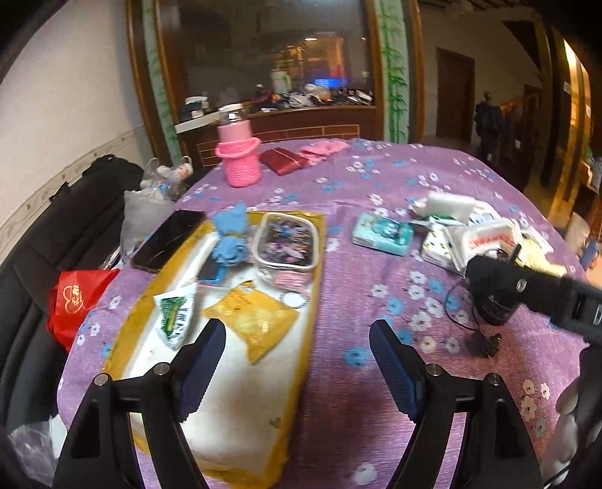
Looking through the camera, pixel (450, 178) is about 0.436 m away.
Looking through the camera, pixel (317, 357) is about 0.186 m away.
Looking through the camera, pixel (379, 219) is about 0.303 m away.
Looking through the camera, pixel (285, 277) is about 0.231 m away.
